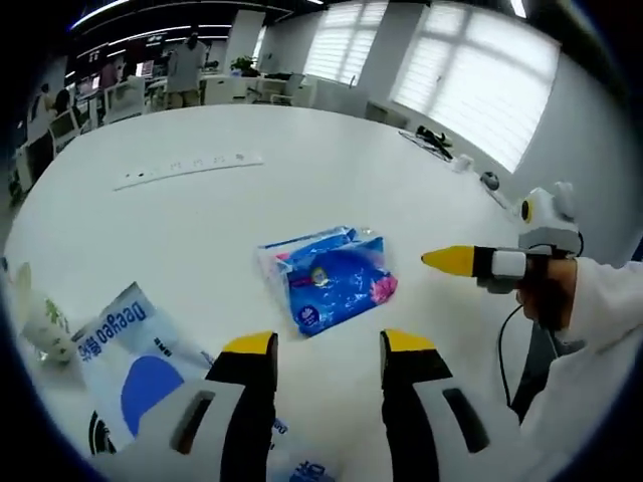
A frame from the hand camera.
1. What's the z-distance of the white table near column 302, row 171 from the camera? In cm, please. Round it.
38 cm
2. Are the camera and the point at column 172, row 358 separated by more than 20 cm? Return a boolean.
False
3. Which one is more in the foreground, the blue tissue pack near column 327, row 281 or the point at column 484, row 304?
The blue tissue pack near column 327, row 281
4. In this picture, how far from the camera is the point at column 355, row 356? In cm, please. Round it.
17 cm
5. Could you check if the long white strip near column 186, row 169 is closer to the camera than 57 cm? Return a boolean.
True
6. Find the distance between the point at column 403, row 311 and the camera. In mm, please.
220 mm
